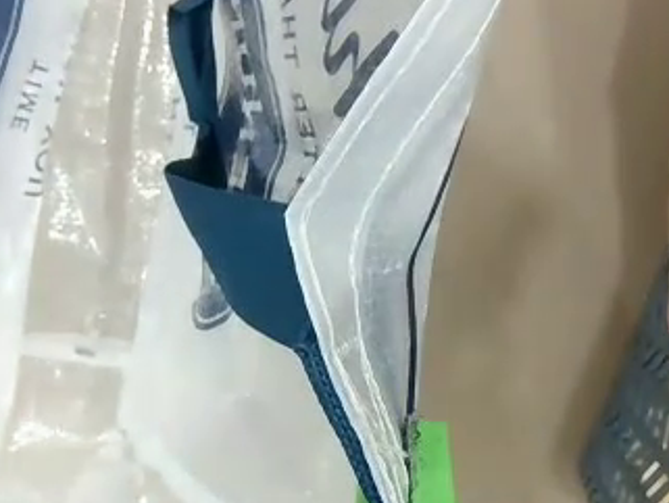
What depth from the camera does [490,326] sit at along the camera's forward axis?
34.4cm

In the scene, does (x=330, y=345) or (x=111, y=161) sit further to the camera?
(x=111, y=161)

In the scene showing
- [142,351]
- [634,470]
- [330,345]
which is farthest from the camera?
[142,351]

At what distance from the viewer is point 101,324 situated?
1.068ft

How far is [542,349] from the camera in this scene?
1.128 feet

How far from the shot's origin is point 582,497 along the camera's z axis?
1.147ft

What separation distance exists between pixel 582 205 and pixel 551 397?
0.093m

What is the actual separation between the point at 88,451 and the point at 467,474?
182mm

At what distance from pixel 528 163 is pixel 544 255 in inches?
1.71

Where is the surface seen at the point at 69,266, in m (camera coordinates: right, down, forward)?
(-0.118, 0.005, 0.323)

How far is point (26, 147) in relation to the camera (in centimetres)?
31.8

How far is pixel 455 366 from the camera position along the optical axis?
13.65 inches

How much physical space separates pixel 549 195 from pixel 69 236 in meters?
0.218

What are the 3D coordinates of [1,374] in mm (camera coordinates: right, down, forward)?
(-156, 54, 325)

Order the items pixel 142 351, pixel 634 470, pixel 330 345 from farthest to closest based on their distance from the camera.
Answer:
pixel 142 351
pixel 634 470
pixel 330 345

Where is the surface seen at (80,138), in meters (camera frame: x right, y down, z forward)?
(-0.113, -0.050, 0.320)

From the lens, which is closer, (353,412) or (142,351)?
(353,412)

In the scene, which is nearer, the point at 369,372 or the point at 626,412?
the point at 369,372

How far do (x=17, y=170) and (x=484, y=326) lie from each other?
22.6 cm

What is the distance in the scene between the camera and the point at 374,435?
11.3cm

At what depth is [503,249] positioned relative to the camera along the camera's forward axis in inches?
13.41

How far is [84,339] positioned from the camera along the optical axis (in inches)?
12.82
